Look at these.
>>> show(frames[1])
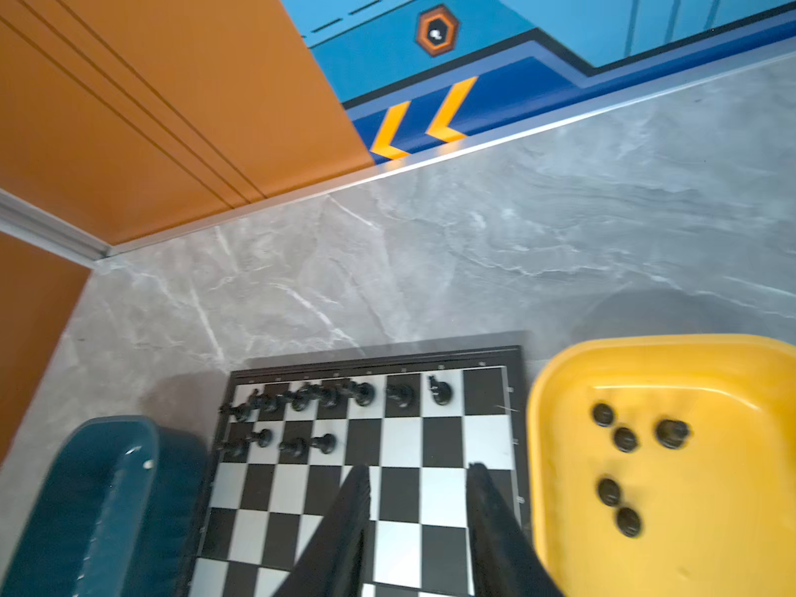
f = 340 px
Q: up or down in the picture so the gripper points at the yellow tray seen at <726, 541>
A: down
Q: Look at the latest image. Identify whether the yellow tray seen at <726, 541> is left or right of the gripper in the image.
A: right
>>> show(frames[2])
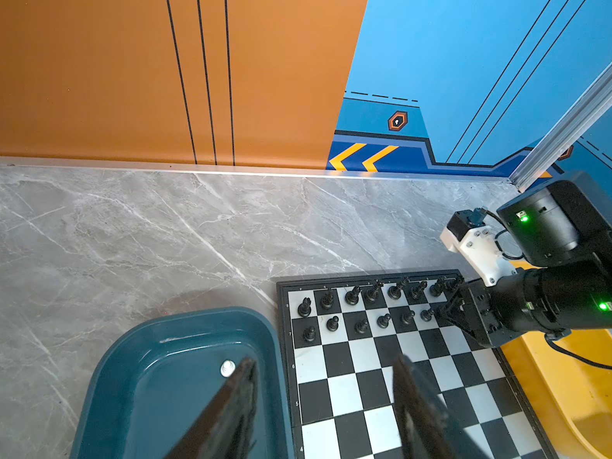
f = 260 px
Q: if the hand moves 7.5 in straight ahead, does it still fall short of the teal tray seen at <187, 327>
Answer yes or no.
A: No
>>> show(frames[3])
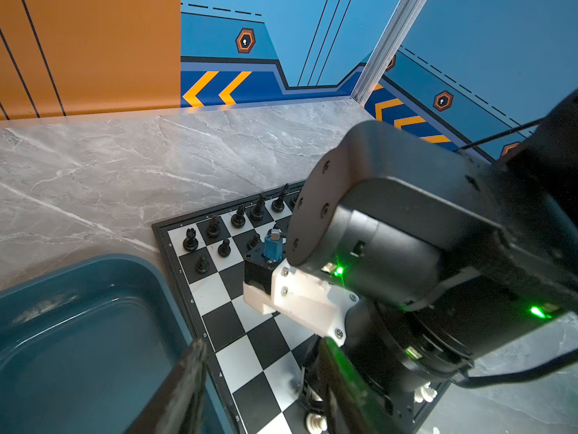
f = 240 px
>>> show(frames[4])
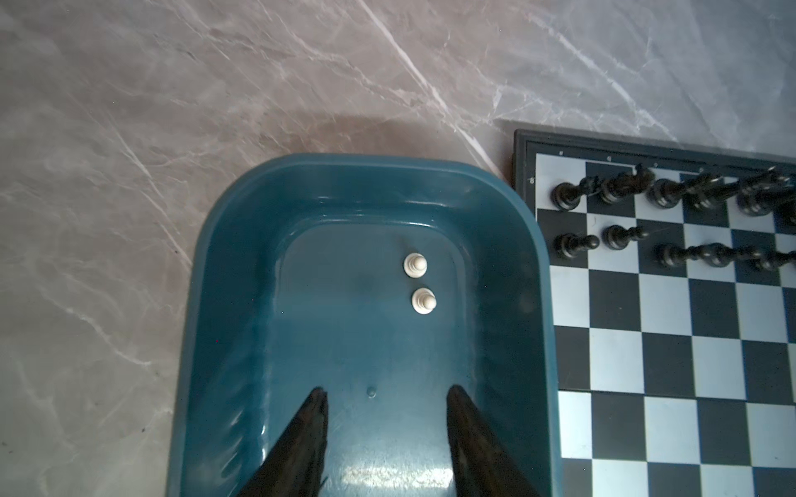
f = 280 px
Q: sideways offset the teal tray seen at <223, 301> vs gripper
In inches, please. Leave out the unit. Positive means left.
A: +3.2
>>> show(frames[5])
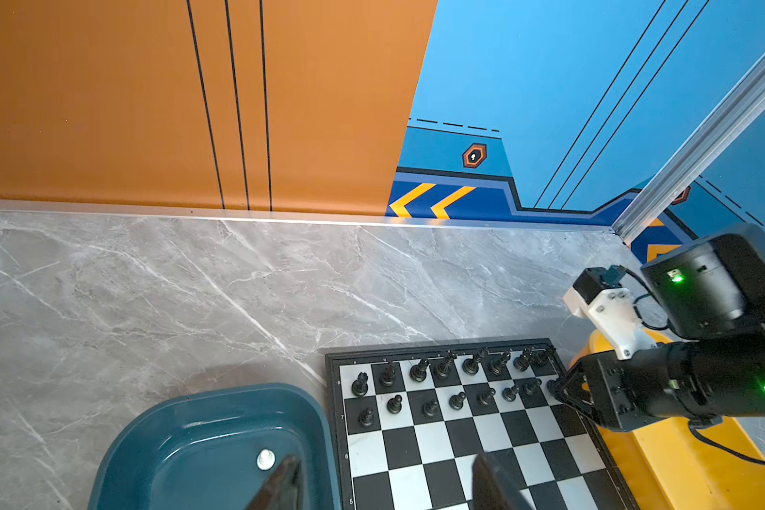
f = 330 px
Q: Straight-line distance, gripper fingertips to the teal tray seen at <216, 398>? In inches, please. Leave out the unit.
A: 9.5
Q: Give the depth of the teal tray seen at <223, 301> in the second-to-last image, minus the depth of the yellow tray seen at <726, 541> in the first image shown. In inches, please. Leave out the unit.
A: -2.5
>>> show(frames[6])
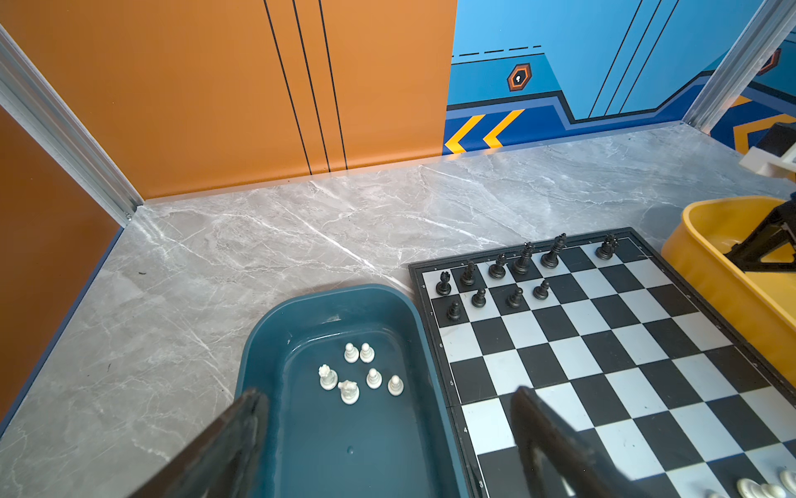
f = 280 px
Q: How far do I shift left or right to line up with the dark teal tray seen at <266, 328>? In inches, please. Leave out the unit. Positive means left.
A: +4.6
